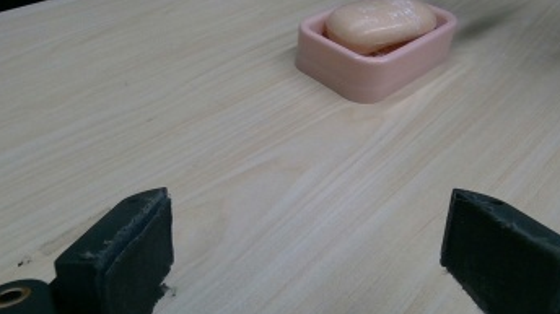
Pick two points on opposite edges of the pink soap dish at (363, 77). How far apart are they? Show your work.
Real size ≈ 12.8 cm
Edges: (296, 58), (446, 53)
Size in pixels = √((446 − 296)² + (58 − 53)²) = 150 px
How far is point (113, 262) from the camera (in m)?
0.07
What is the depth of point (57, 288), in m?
0.06
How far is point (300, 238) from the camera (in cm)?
19.2
